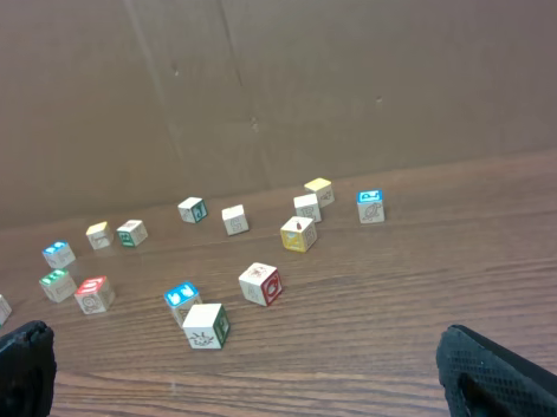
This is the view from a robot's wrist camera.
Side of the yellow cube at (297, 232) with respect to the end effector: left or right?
Right

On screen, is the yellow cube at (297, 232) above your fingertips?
Yes

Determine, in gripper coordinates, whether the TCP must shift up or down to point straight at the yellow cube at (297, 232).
Down

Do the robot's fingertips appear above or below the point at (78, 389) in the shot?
Above

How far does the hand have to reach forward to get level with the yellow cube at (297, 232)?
0.323 m

